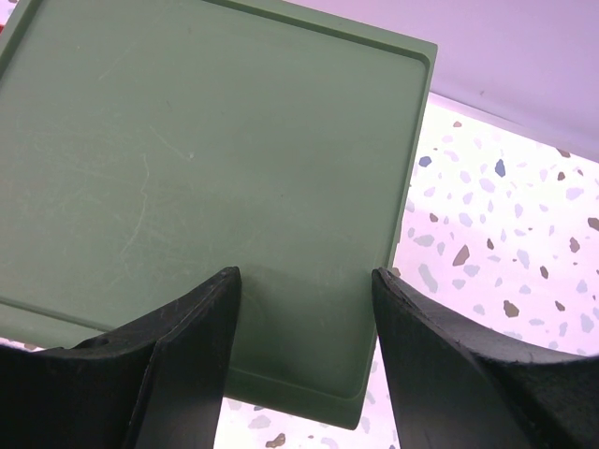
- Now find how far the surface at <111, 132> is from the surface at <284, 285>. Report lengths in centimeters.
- 10.4 cm
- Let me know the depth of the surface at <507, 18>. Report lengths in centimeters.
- 33.9 cm
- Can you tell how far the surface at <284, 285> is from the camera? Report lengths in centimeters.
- 15.3 cm
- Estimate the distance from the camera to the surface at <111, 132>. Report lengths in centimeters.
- 16.4 cm
